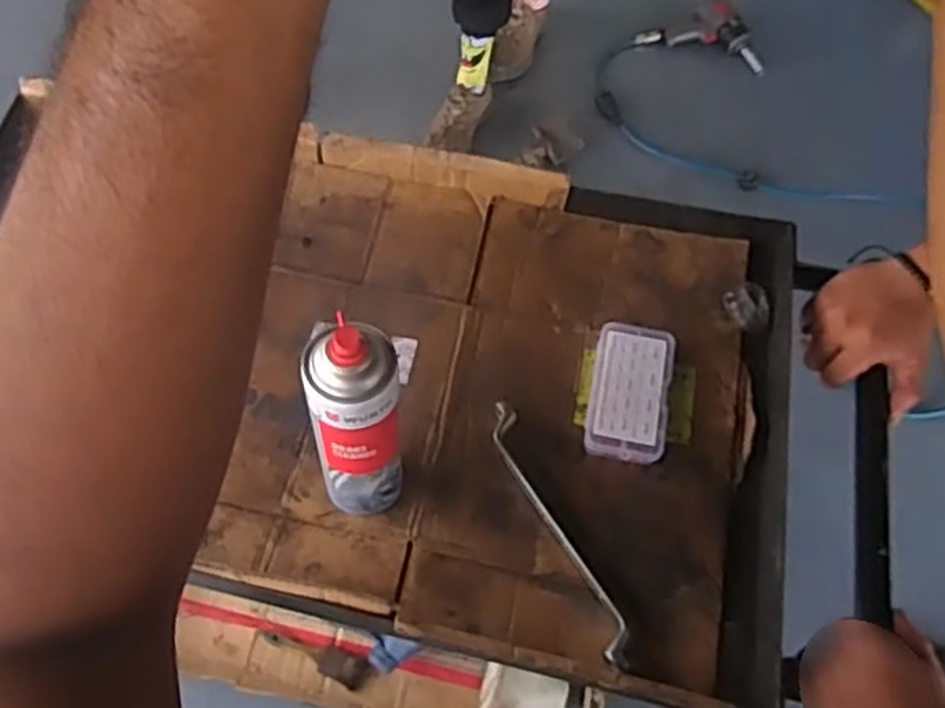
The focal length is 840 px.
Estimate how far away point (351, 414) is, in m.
0.593
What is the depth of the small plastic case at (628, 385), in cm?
73.5
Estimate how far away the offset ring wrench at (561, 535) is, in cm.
68.9
